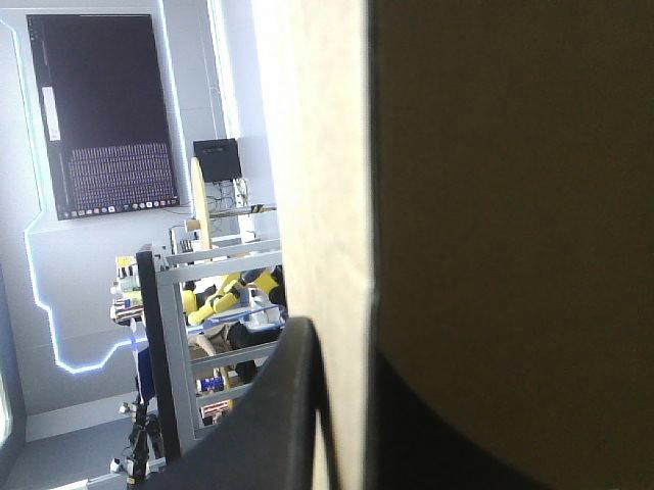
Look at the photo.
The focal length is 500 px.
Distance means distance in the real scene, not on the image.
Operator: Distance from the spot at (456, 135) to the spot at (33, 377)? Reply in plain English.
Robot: It comes to 5.02 m.
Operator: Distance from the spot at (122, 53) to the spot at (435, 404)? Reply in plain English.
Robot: It comes to 4.76 m.
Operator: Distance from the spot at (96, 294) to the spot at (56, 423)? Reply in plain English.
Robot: It comes to 1.14 m.
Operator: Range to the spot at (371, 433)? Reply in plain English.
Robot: Maybe 0.07 m.
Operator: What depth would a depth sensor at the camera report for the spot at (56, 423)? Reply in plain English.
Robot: It's roughly 4.33 m from the lens.
